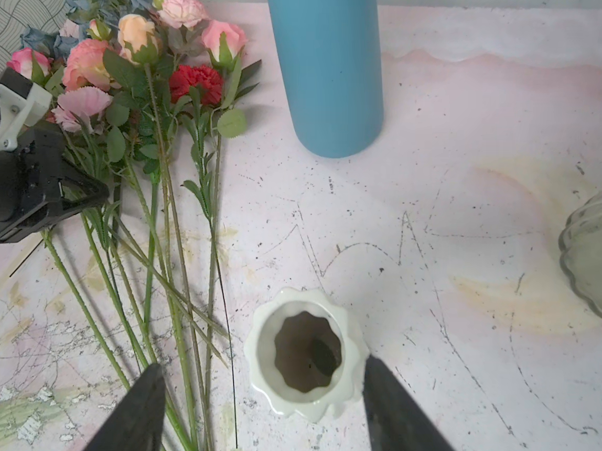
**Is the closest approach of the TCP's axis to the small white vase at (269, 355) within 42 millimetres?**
no

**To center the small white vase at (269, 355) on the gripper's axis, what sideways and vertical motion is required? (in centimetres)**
Move the gripper 0.4 centimetres right and 5.8 centimetres down.

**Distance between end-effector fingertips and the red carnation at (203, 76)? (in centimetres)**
Approximately 37.1 centimetres.

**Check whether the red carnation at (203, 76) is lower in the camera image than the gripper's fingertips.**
No.

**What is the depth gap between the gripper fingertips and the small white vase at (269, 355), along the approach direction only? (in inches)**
Around 2.1 inches to go.

